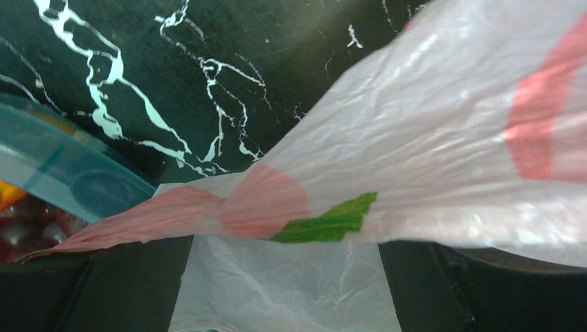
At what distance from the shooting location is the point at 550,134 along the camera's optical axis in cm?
19.0

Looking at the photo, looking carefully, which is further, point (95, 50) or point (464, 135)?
point (464, 135)

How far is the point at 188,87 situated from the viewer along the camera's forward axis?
180 mm

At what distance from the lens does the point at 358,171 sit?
6.96 inches

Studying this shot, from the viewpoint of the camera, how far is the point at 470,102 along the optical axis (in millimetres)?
191

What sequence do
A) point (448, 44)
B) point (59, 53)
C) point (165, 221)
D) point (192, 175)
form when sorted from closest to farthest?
point (165, 221)
point (59, 53)
point (448, 44)
point (192, 175)

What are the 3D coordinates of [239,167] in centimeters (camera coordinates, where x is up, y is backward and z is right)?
(0.1, -21.9, -3.5)

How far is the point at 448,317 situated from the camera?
0.08 metres

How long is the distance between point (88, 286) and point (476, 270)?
0.09 metres

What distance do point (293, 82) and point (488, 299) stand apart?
158mm

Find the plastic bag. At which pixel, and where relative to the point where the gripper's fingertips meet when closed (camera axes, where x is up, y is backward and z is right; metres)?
[430, 138], offset (0.036, -0.036, 0.091)

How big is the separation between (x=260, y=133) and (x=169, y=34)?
0.265 ft

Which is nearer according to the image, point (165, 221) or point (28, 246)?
point (165, 221)

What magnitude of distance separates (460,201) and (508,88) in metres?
0.09

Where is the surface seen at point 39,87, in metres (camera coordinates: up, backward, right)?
(0.045, -0.163, -0.137)

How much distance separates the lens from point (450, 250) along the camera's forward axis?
0.08 meters

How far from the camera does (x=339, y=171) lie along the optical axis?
6.90 inches

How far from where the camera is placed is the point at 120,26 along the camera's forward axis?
6.13 inches
